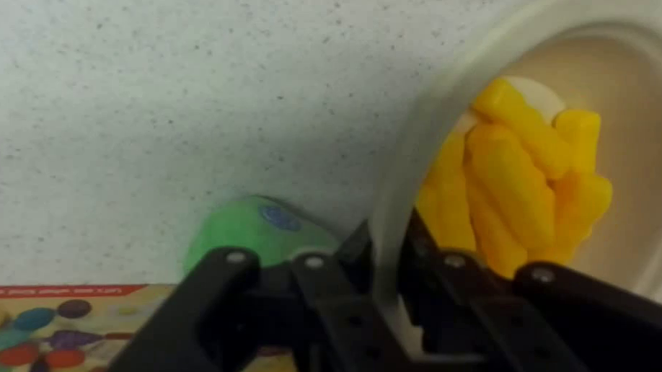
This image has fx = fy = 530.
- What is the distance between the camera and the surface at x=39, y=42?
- 22.0 cm.
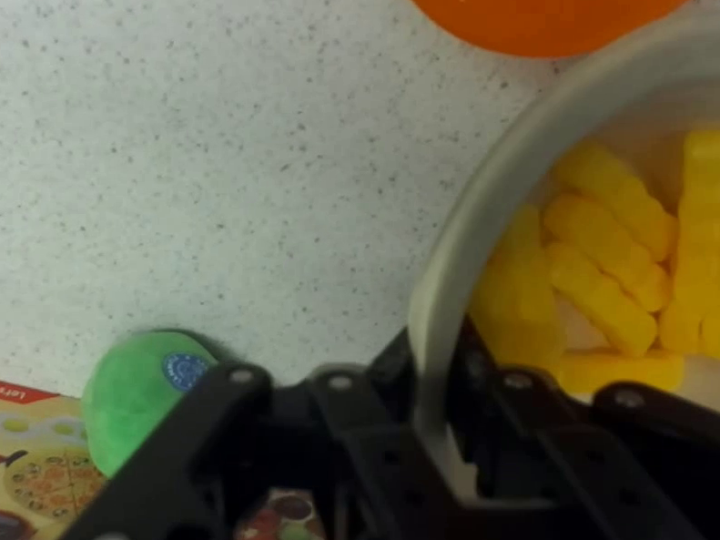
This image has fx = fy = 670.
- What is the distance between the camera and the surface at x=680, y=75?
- 14.2 cm.
